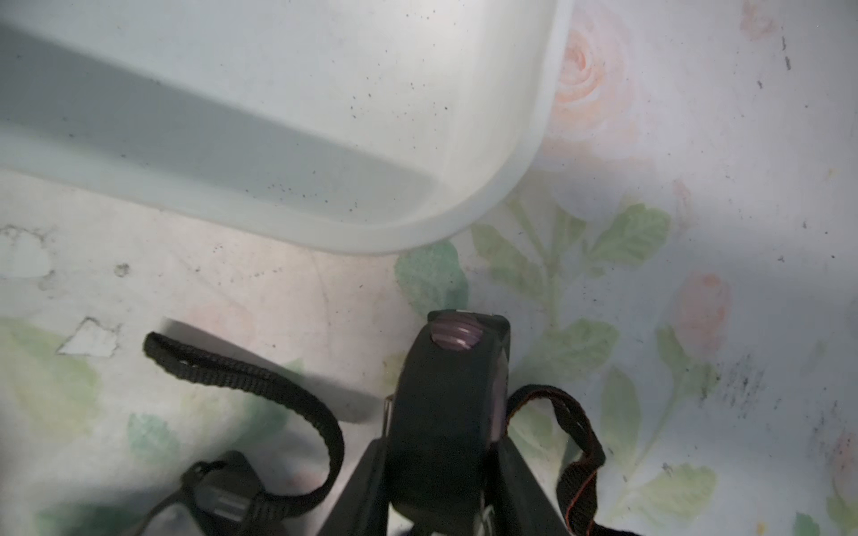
Compute the lateral displacement of the black tape measure at column 448, row 384 from the center of the fingertips. Measure in mm.
Right: 4 millimeters

how much up/down does the arm need to go, in the end effector's frame, to face the black tape measure at column 448, row 384 straight on
Measure in mm.
Up: 26 millimeters

